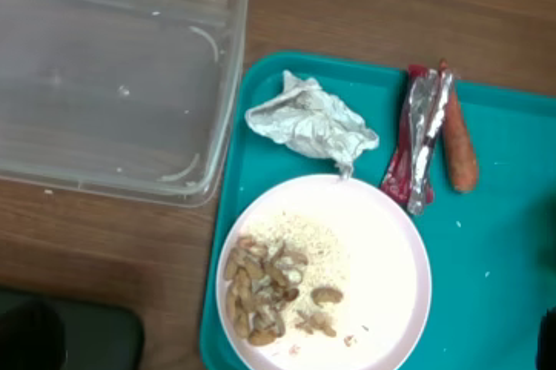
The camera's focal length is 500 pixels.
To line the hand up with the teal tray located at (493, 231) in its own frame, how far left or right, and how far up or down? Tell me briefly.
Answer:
You'd move 0.183 m right and 0.208 m down.
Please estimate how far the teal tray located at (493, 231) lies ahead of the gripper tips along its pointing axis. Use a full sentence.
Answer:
The approach depth from the fingertips to the teal tray is about 0.324 m.
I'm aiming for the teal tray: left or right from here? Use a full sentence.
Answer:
To reach the teal tray, the hand has to go right.
